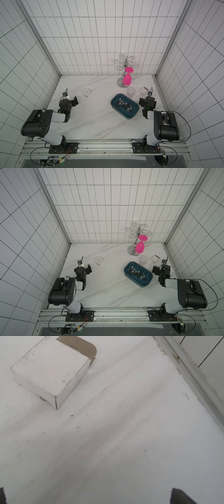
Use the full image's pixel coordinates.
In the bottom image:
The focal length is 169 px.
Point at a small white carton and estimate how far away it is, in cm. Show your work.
Location: (52, 370)
Opposite edges: (33, 347), (78, 381)
Size in the image = sqrt((78 - 33)^2 + (381 - 347)^2) = 56 px
True size ≈ 6.2 cm
Depth = focal length * true size / size in the image = 169 * 6.2 / 56 = 18.7 cm
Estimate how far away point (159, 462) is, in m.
0.156
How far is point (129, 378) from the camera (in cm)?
20.3
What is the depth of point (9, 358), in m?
0.205
